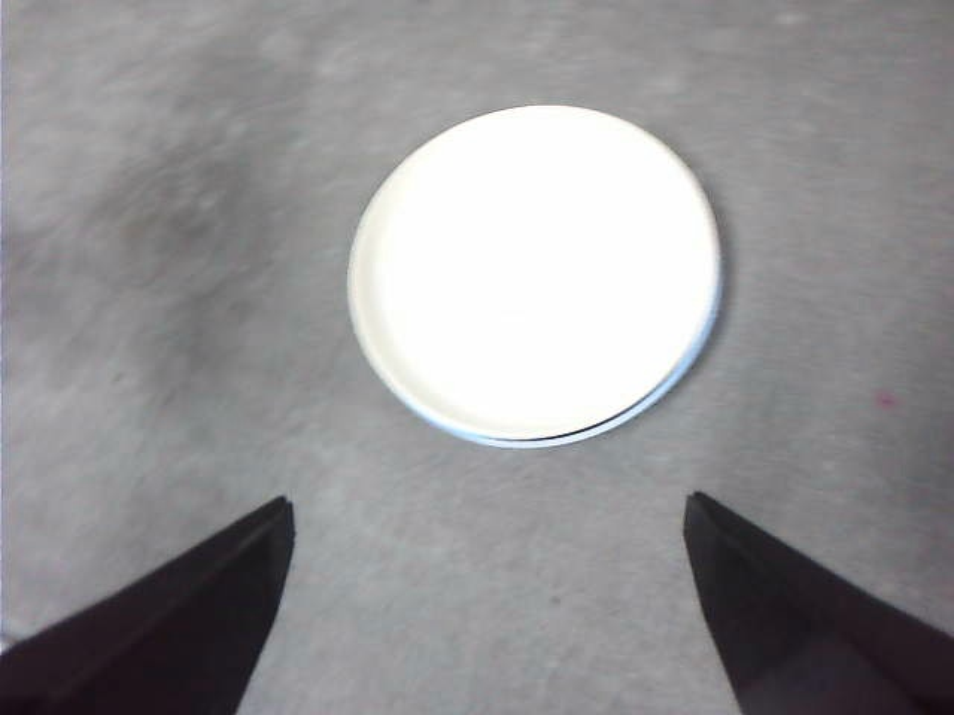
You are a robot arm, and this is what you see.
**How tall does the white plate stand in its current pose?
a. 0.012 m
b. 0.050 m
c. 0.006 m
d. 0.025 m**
d

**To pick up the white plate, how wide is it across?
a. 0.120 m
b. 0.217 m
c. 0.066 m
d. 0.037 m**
b

